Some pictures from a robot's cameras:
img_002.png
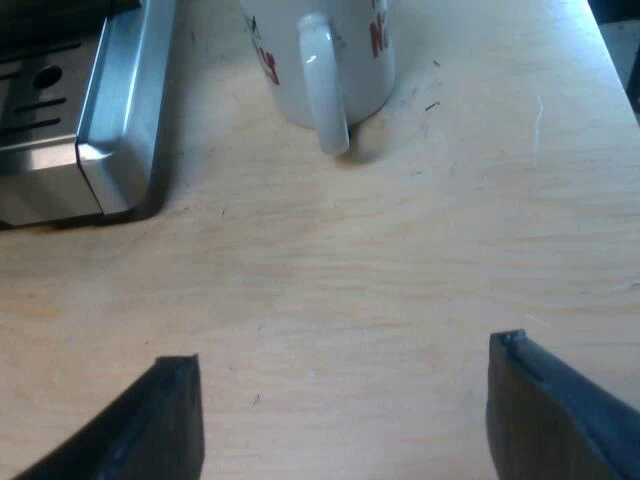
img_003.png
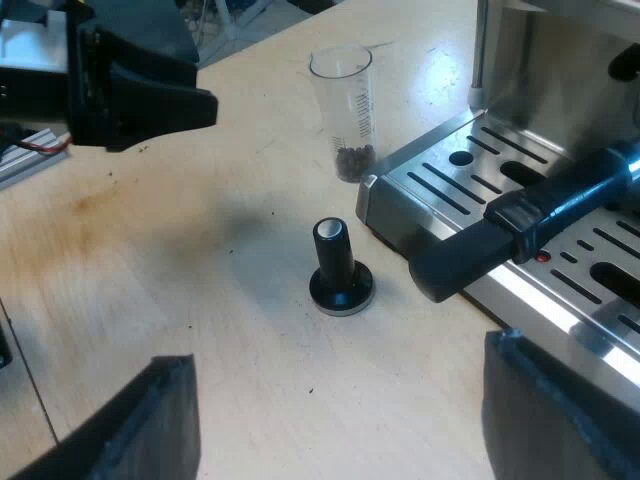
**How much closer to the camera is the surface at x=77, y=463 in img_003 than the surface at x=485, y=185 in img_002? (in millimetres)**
259

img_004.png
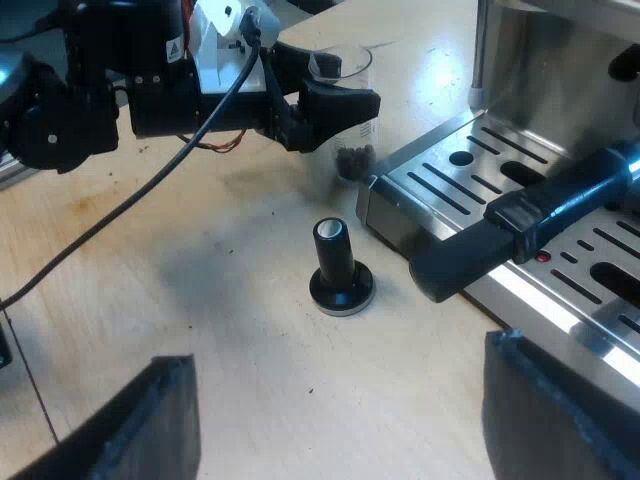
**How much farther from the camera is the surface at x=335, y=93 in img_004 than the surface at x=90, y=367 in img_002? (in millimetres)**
144

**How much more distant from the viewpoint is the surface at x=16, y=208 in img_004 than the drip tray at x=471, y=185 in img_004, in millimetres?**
160

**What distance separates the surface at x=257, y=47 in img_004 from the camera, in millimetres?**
416

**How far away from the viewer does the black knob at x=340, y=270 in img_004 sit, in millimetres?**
446

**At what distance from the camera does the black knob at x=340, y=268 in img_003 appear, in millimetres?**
444

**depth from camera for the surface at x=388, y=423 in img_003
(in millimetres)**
398

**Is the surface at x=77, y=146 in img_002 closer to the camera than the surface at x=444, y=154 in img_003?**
Yes

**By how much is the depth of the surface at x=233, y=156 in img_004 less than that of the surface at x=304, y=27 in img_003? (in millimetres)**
168

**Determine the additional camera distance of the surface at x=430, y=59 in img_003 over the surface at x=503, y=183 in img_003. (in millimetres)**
240

